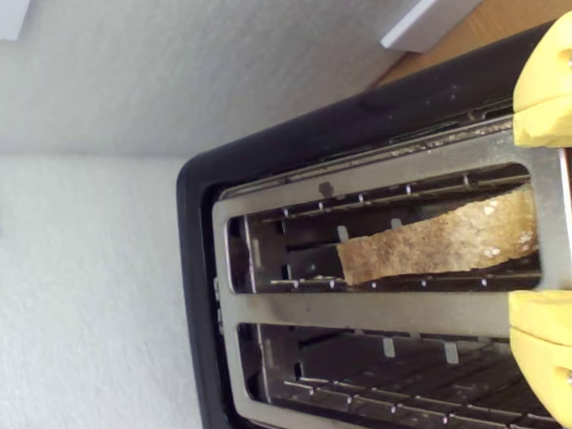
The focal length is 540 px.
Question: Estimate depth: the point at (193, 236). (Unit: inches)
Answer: 15 in

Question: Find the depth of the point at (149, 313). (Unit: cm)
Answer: 49 cm

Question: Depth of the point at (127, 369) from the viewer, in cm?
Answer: 45 cm

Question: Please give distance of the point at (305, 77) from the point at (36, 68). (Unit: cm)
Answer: 23 cm

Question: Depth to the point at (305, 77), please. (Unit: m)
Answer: 0.51 m

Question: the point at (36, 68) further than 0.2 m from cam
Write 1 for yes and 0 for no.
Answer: 1

